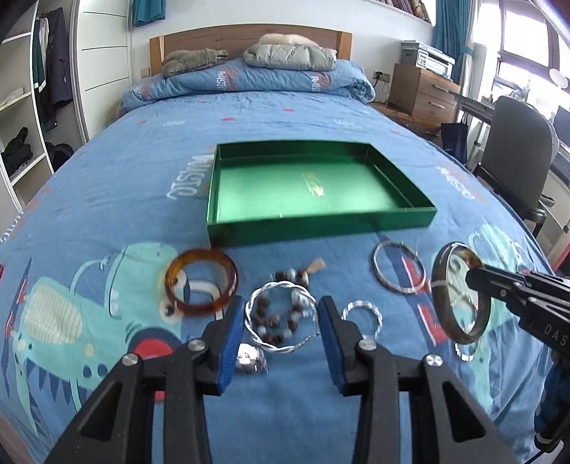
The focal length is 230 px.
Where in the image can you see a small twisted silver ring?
[362,314]

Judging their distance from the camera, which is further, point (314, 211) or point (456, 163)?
point (456, 163)

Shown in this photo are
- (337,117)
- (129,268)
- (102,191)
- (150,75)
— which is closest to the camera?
(129,268)

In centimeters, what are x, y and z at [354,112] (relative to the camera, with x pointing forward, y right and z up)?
(88.4, 30.5, 52.5)

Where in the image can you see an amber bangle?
[201, 284]

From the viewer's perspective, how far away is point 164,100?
1069mm

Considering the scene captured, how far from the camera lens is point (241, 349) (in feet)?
0.56

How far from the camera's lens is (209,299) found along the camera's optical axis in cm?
20.4

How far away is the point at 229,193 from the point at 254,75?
114.8 centimetres

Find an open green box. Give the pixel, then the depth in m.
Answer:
(319, 222), 0.247 m

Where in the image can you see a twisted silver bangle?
[276, 288]

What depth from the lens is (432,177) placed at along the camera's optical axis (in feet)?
1.43

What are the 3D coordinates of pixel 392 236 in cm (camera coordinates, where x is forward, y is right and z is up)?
(27.3, 13.8, -0.5)

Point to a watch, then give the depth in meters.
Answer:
(250, 357), 0.165 meters

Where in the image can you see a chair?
(517, 157)

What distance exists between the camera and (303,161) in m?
0.40

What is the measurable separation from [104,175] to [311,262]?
1.553ft

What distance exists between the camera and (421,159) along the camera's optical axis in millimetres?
514

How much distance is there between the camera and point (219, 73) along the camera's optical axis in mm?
1058

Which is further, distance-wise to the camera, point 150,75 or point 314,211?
point 150,75

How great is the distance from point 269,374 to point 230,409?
0.144 ft

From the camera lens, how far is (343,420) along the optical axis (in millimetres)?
130

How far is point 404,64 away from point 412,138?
55.19 inches
